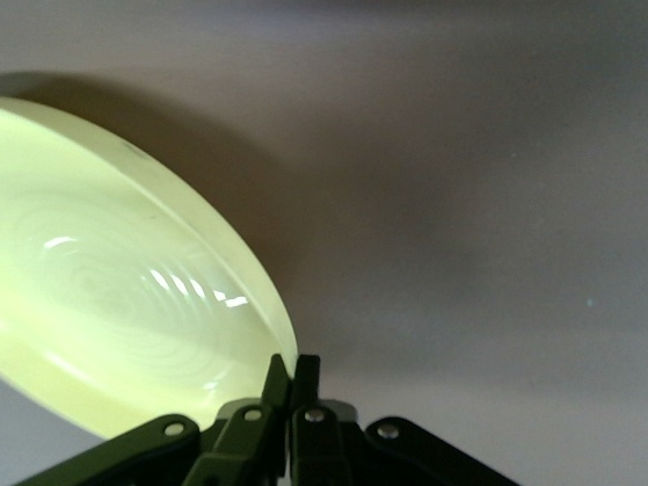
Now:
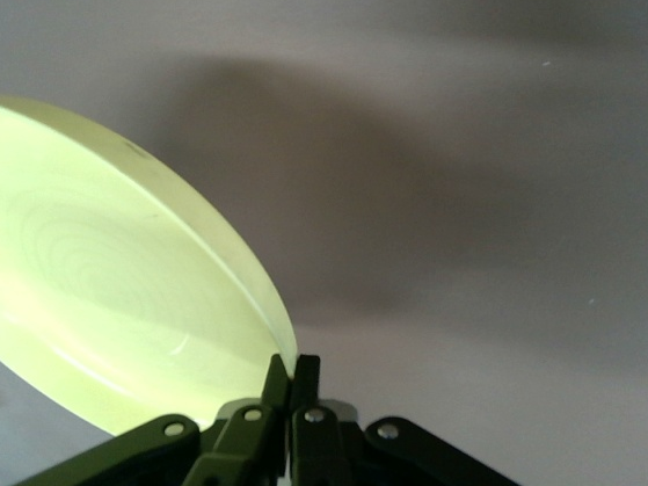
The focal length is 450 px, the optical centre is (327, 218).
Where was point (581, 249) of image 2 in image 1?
[570, 236]
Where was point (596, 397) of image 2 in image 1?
[607, 419]
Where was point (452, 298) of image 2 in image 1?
[395, 327]
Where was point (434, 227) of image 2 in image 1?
[347, 235]
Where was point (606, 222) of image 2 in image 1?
[605, 189]
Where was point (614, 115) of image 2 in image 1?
[607, 7]
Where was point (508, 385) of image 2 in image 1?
[490, 420]
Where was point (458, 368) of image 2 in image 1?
[421, 408]
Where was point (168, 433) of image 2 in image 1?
on the gripper
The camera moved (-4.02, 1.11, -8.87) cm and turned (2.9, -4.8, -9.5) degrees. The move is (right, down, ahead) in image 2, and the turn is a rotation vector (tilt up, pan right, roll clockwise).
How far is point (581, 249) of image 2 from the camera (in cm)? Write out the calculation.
In image 1: (570, 236)
Lens distortion: small
Without the rotation = (570, 236) rotated by (-2.9, 4.8, 9.5) degrees = (614, 306)
Shift in y = 306 - 249 = 57 px
Pixels from centre = 306 - 218 = 88 px
Depth = (focal length × move down - pixels from centre × move ahead) / shift = (450 × 1.11 - 88 × (-8.87)) / 57 = (499.5 - (-780.56)) / 57 = 1280.06 / 57 = 22.5 cm
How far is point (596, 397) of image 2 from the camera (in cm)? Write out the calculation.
In image 1: (607, 419)
Lens distortion: small
Without the rotation = (607, 419) rotated by (-2.9, 4.8, 9.5) degrees = (628, 510)
Shift in y = 510 - 397 = 113 px
Pixels from centre = 510 - 218 = 292 px
Depth = (focal length × move down - pixels from centre × move ahead) / shift = (450 × 1.11 - 292 × (-8.87)) / 113 = (499.5 - (-2590.04)) / 113 = 3089.54 / 113 = 27.3 cm
